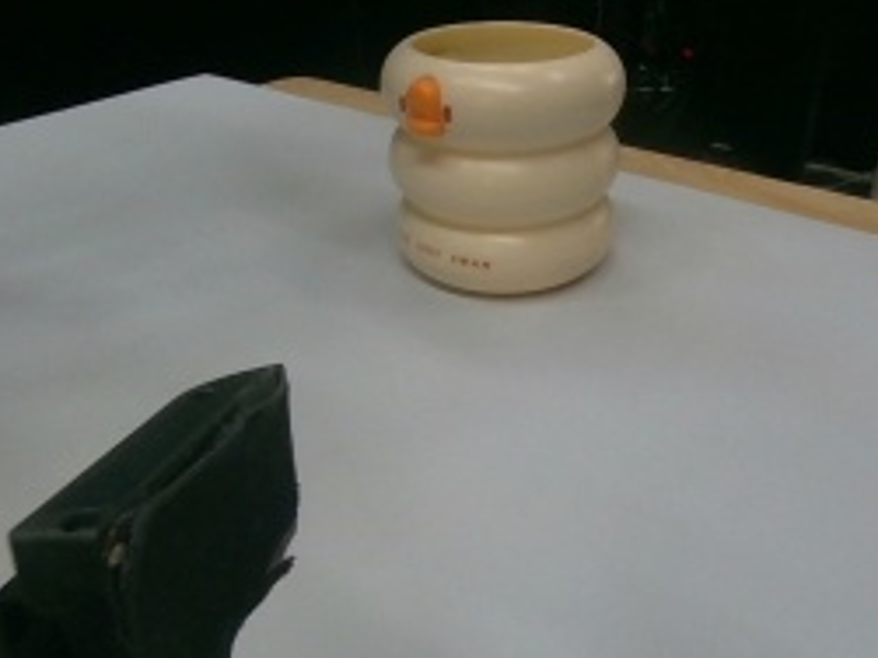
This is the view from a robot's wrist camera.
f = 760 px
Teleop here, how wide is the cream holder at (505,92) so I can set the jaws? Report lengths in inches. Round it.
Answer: 4 inches
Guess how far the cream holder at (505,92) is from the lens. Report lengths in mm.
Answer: 286 millimeters
